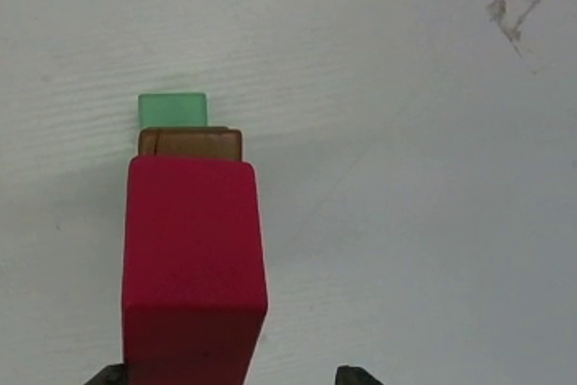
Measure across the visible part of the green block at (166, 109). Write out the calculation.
Real span ≈ 2.9 cm
Edges: (138, 111), (205, 107)
Span in the image = √((205 - 138)² + (111 - 107)²) = 67 px
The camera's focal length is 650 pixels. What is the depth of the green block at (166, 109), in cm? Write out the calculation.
Distance = focal length × real span / span in the image = 650 × 2.9 / 67 = 28.1 cm
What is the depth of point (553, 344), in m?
0.365
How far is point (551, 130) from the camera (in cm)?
34.0
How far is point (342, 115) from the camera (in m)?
0.322
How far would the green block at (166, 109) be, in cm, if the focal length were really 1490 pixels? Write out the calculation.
Distance = focal length × real span / span in the image = 1490 × 2.9 / 67 = 64.5 cm
